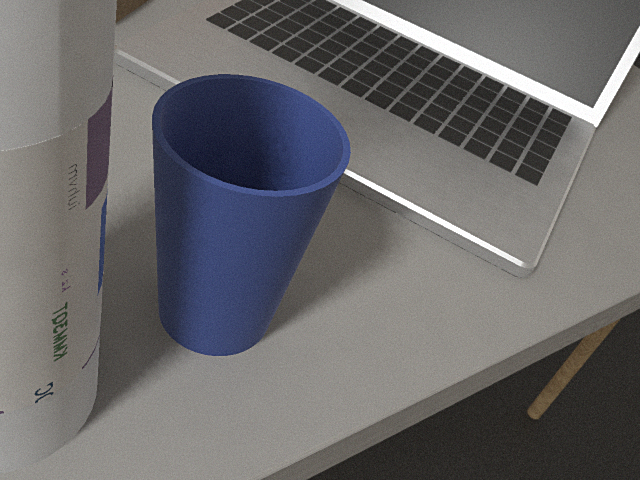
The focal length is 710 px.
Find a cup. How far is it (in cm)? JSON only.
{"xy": [230, 227], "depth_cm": 25.7}
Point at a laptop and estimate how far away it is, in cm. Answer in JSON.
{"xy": [428, 97], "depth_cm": 51.4}
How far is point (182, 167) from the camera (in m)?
0.245
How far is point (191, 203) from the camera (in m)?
0.255
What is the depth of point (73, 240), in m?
0.206
